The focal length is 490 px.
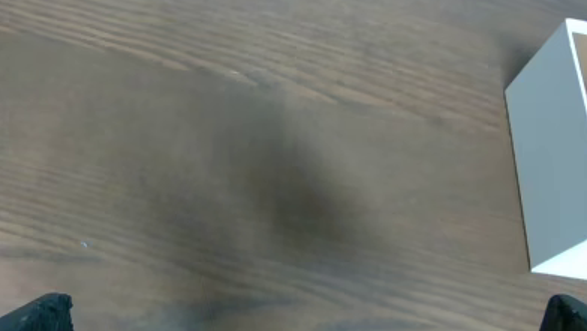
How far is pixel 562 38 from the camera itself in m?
0.39

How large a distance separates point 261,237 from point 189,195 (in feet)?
0.21

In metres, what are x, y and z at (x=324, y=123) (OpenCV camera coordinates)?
(0.027, -0.037, 0.430)

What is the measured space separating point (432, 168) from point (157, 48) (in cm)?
26.9

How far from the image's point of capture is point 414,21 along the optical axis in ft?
1.67

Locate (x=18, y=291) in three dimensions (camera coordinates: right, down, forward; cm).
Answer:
(-18.4, 8.4, 32.9)

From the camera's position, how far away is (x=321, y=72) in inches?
18.00

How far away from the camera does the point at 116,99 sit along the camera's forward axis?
0.41 metres

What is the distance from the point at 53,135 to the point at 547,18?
52.6 centimetres

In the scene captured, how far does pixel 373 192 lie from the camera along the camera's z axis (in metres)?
0.41

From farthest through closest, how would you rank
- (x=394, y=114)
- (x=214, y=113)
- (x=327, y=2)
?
(x=327, y=2) > (x=394, y=114) > (x=214, y=113)

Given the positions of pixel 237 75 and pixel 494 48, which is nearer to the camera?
pixel 237 75

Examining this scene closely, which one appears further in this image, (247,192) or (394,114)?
(394,114)

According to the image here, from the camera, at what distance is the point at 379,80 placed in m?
0.46

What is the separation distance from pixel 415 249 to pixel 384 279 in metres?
0.04

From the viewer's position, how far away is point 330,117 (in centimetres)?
43.4

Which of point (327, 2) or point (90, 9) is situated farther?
point (327, 2)

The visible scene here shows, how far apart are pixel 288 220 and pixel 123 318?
135mm

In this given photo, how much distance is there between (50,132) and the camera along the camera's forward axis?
1.265 feet

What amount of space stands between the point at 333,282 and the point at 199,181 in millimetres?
129

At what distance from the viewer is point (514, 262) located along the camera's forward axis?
1.296 feet

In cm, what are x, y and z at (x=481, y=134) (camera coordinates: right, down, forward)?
(17.6, -3.0, 45.2)

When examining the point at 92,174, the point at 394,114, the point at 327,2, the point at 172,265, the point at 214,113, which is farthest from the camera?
the point at 327,2
